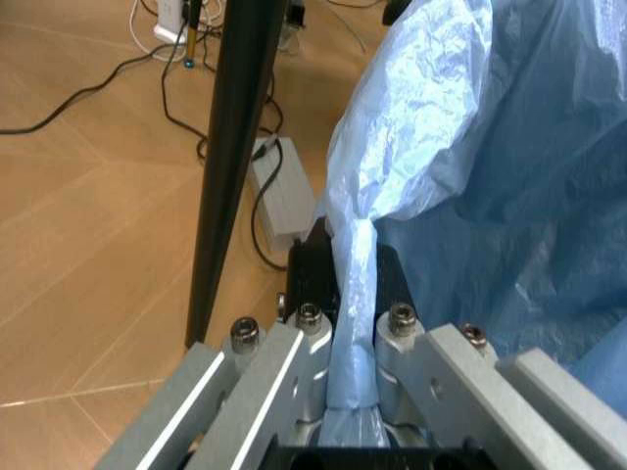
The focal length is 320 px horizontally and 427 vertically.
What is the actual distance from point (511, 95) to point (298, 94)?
3.253ft

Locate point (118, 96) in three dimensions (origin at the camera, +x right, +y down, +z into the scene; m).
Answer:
(-0.503, -0.270, 0.803)

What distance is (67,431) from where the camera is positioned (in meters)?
0.436

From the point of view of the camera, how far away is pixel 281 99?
1.035 metres

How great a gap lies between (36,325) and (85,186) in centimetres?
23.8

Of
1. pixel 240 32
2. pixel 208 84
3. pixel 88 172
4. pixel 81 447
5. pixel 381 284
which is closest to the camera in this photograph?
pixel 381 284

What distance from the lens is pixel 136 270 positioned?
1.919 feet

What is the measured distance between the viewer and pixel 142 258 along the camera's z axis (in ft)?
1.970

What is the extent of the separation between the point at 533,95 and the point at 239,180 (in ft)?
0.782

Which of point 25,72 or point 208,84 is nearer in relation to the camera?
point 25,72

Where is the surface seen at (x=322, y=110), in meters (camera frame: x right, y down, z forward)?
(0.030, -0.323, 1.075)

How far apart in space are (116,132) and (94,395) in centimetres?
47.2

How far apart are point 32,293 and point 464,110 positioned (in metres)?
0.658

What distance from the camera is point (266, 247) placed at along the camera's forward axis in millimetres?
702

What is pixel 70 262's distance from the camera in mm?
553

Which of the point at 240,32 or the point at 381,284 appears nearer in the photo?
the point at 381,284

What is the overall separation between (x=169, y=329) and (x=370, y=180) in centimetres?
54.2

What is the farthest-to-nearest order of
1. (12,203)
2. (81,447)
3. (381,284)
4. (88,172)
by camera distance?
(88,172) → (12,203) → (81,447) → (381,284)

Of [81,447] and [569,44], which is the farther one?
[81,447]

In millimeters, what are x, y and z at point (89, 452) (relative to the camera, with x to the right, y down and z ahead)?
(-311, 224, 433)

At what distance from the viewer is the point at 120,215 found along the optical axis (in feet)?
2.074

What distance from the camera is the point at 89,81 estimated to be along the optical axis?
0.799m

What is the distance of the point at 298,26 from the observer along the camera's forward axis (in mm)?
1137
